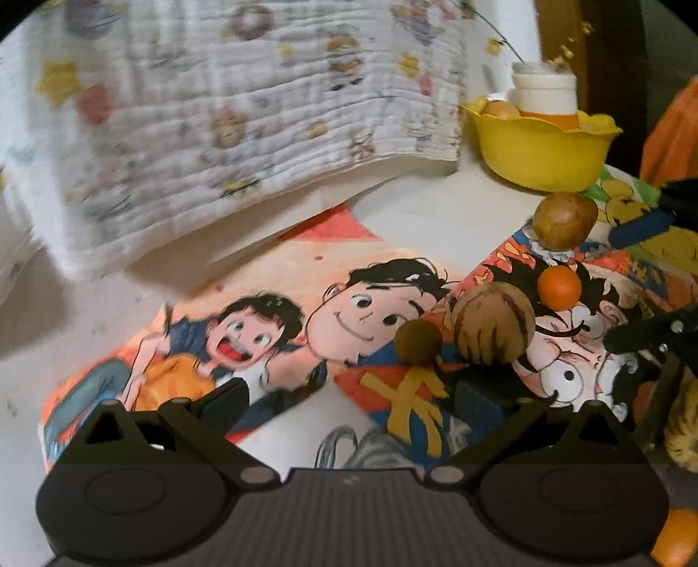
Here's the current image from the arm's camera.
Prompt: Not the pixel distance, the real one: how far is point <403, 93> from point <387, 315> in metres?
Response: 0.224 m

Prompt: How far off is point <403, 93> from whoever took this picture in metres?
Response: 0.272 m

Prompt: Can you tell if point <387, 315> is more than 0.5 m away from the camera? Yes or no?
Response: no

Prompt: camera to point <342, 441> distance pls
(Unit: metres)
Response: 0.160 m

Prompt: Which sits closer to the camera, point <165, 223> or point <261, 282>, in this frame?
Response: point <165, 223>

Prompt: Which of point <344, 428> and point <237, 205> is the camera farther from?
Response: point <237, 205>

